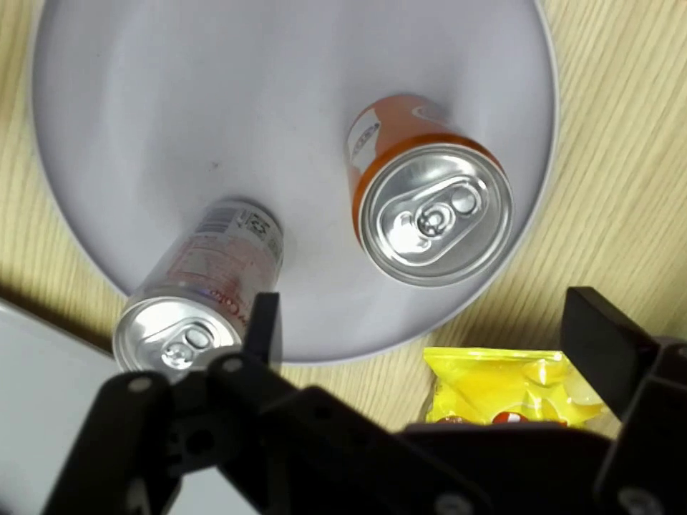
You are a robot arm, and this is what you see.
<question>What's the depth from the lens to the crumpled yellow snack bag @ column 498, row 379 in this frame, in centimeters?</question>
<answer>Maybe 29.0 cm.</answer>
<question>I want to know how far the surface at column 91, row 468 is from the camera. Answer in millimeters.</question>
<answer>Depth: 84 mm.</answer>
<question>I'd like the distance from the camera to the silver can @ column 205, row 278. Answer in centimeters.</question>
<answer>I'd estimate 20.9 cm.</answer>
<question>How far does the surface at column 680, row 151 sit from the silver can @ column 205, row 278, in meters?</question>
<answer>Around 0.246 m, point to point.</answer>
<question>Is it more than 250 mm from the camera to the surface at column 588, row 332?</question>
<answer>no</answer>
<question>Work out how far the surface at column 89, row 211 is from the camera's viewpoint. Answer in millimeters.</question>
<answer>Roughly 286 mm from the viewpoint.</answer>
